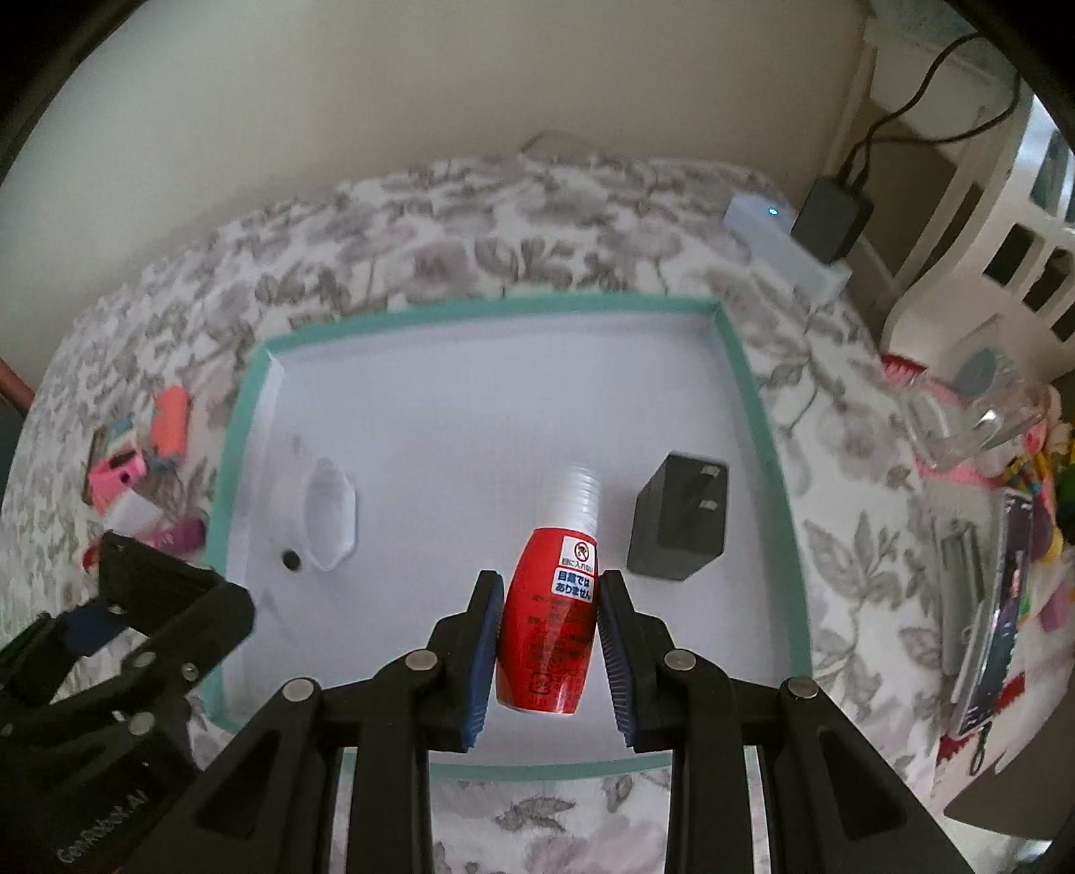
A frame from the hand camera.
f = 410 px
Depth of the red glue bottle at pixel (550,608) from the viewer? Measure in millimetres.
104 millimetres
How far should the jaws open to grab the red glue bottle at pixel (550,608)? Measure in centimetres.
2 centimetres
